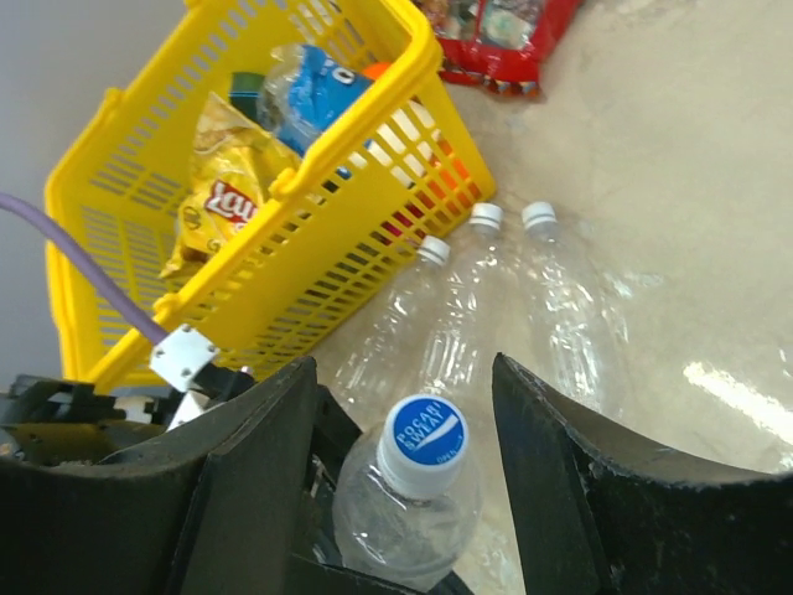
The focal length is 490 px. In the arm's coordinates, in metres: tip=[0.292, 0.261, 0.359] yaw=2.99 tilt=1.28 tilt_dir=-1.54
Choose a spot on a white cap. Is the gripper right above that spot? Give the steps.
White cap: at (423, 446)
Spot straight below the gripper: (606, 440)
Error right in the image: about -0.005 m
Error up in the image: about -0.023 m
Image right, in the arm's axes = (cos(yaw), sin(yaw)) = (cos(2.99), sin(2.99)) = (-0.989, 0.151)
Image up, in the arm's axes = (-sin(yaw), cos(yaw)) = (-0.151, -0.989)
Move = error right * image right + error up * image up = -0.005 * (-0.989, 0.151) + (-0.023) * (-0.151, -0.989) = (0.008, 0.022) m
New position = tip + move = (0.292, 0.261) + (0.008, 0.022) = (0.300, 0.283) m
Length of the move = sqrt(0.008^2 + 0.022^2) = 0.023 m
Lined up (within 0.02 m)? 0.023 >= 0.02, so no
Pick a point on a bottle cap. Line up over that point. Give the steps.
Bottle cap: at (538, 213)
Spot straight below the gripper: (606, 440)
Error right in the image: about -0.025 m
Error up in the image: about 0.206 m
Image right, in the arm's axes = (cos(yaw), sin(yaw)) = (cos(2.99), sin(2.99)) = (-0.989, 0.151)
Image up, in the arm's axes = (-sin(yaw), cos(yaw)) = (-0.151, -0.989)
Move = error right * image right + error up * image up = -0.025 * (-0.989, 0.151) + 0.206 * (-0.151, -0.989) = (-0.006, -0.208) m
New position = tip + move = (0.292, 0.261) + (-0.006, -0.208) = (0.286, 0.053) m
Length of the move = sqrt((-0.006)^2 + (-0.208)^2) = 0.208 m
Lined up before moving (within 0.02 m)? 0.208 >= 0.02, so no
